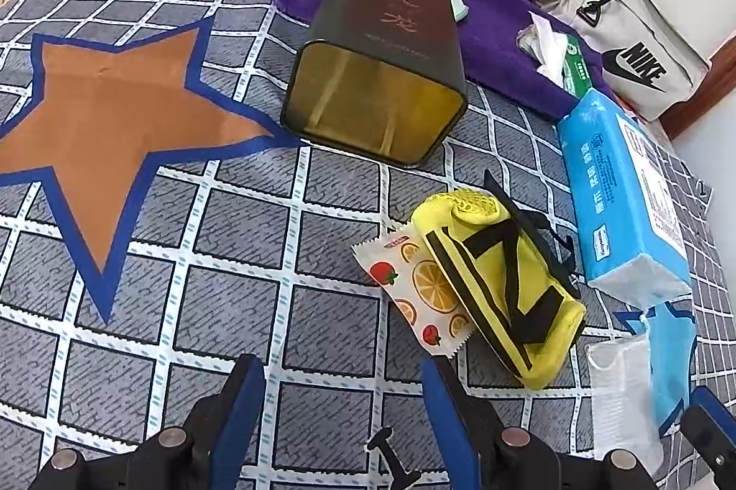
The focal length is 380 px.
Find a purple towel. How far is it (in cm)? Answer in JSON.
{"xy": [505, 41], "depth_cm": 32.2}
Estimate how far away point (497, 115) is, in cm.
25.7
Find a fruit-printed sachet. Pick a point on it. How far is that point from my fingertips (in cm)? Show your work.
Where the fingertips would meet: pixel (342, 366), depth: about 13.1 cm
Fruit-printed sachet: pixel (411, 283), depth: about 16.3 cm
Forward = object depth - fingertip depth = 16.3 - 13.1 = 3.2 cm
Right of the fingertips: about 3.0 cm
Down from the fingertips: about -2.8 cm
Total distance = sqrt(forward^2 + right^2 + down^2) = sqrt(3.2^2 + 3.0^2 + (-2.8)^2) = 5.2 cm
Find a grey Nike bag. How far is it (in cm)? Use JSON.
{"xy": [628, 46], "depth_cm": 34.2}
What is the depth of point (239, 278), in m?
0.15
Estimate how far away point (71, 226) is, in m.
0.13
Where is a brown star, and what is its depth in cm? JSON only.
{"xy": [100, 127], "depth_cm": 15.3}
